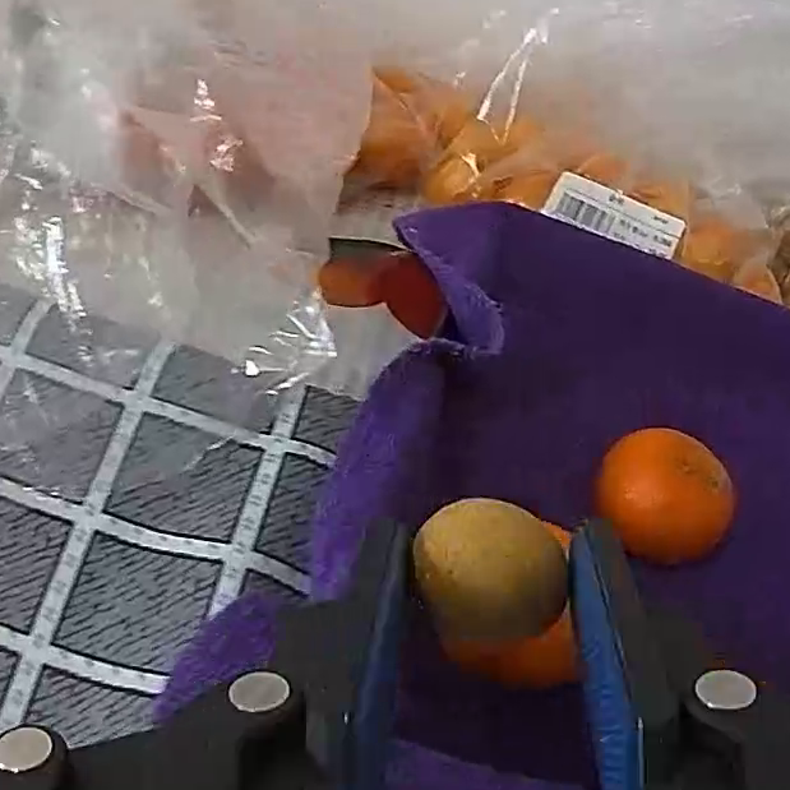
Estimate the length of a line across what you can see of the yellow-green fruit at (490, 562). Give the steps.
Actual span ≈ 2.1 cm
Opposite edges: (490, 499), (490, 640)
Span in pixels = 640 - 499 = 141 px
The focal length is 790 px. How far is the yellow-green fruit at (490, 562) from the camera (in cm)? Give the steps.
Depth = focal length * actual span / span in pixels = 790 * 2.1 / 141 = 11.8 cm
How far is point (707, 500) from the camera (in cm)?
21.3
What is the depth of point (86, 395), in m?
0.203
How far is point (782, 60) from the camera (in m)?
0.335
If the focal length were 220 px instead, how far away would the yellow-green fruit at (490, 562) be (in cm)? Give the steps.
Depth = focal length * actual span / span in pixels = 220 * 2.1 / 141 = 3.3 cm
